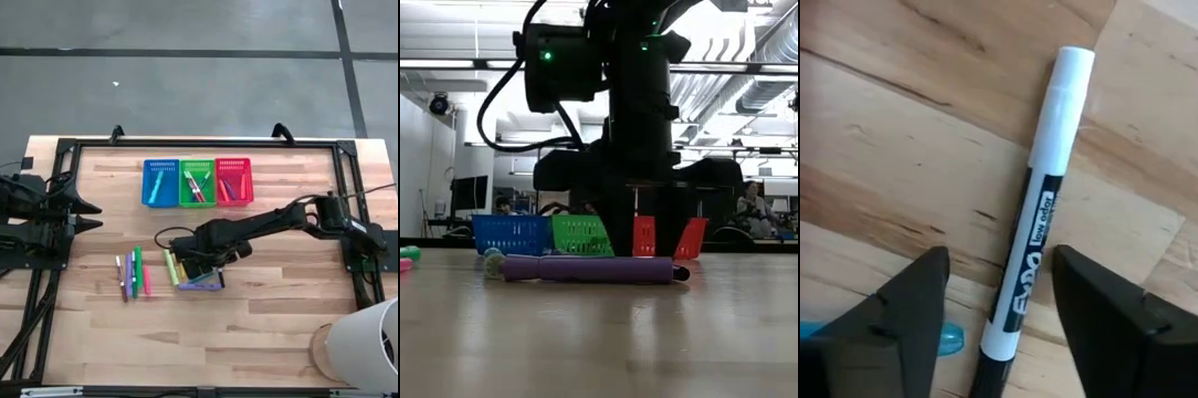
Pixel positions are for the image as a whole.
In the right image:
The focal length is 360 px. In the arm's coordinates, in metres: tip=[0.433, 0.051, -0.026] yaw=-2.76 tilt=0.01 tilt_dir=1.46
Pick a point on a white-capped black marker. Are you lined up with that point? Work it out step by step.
White-capped black marker: at (1034, 221)
Going straight down, the gripper lands at: (1002, 261)
Error right in the image ≈ 0.004 m
Error up in the image ≈ 0.022 m
Image right, in the arm's axes = (cos(yaw), sin(yaw)) = (cos(-2.76), sin(-2.76)) = (-0.928, -0.372)
Image up, in the arm's axes = (-sin(yaw), cos(yaw)) = (0.372, -0.928)
Move = error right * image right + error up * image up = 0.004 * (-0.928, -0.372) + 0.022 * (0.372, -0.928) = (0.004, -0.022) m
New position = tip + move = (0.433, 0.051) + (0.004, -0.022) = (0.437, 0.029) m
Distance to move = sqrt(0.004^2 + (-0.022)^2) = 0.022 m
Lined up (within 0.02 m)? 0.022 >= 0.02, so no
